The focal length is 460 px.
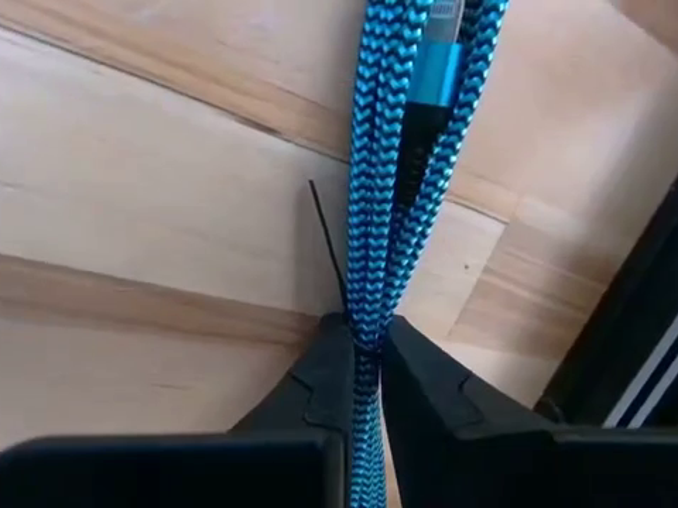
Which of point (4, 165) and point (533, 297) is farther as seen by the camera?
point (533, 297)

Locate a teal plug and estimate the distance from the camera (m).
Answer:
(432, 57), 0.078 m

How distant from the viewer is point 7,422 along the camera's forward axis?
8.6 cm

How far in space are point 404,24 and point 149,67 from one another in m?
0.04

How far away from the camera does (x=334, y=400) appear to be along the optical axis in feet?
0.21

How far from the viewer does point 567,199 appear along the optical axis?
11.3cm

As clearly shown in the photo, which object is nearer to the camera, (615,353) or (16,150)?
(16,150)

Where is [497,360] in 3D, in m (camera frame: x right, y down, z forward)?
(0.044, 0.030, 0.130)

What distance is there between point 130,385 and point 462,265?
78 millimetres

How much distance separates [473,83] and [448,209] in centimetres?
2.9

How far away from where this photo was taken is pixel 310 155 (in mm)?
85

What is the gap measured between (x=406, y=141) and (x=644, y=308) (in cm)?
9.2

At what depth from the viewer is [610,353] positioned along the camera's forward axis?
0.13 meters

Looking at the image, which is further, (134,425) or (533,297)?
(533,297)

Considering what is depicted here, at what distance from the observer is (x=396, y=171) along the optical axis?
8.5 cm

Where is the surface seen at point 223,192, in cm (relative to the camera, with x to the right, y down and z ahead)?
(-2.1, -1.1, 8.2)

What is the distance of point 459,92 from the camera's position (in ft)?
0.27

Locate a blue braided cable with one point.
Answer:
(389, 141)

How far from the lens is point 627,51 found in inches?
3.98
